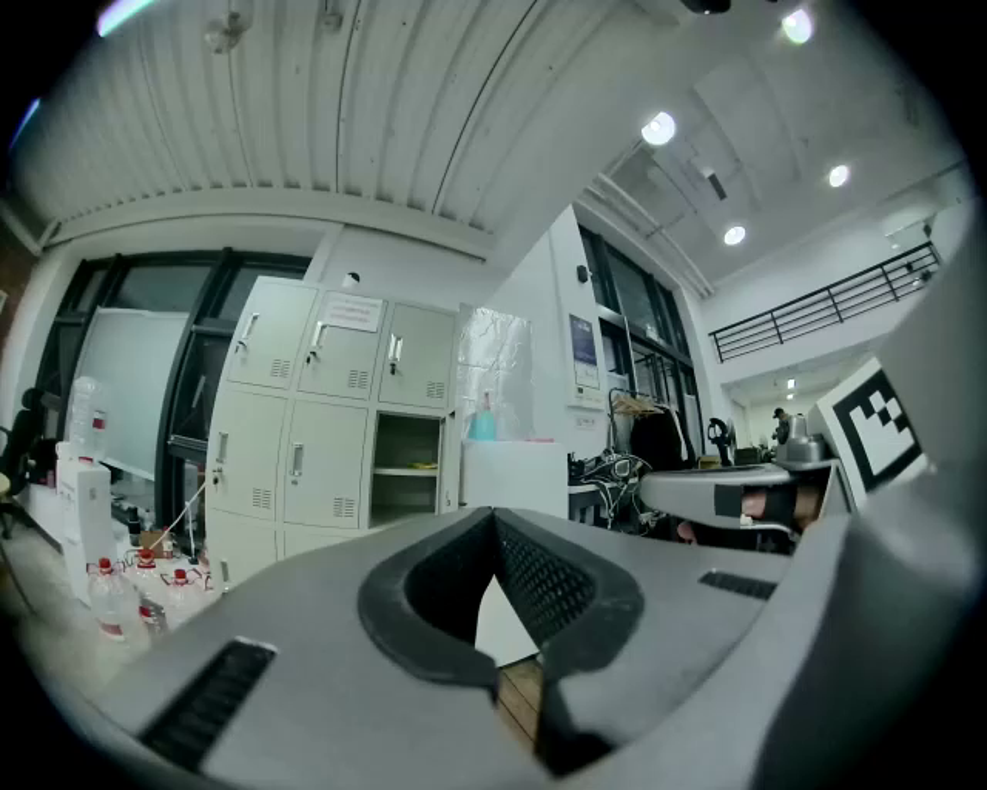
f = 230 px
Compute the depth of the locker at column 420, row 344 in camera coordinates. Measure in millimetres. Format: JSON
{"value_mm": 1000}
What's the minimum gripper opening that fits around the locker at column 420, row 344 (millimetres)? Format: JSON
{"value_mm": 277}
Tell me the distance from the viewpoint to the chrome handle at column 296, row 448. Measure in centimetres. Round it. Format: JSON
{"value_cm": 70}
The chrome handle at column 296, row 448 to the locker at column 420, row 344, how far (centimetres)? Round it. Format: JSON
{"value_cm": 66}
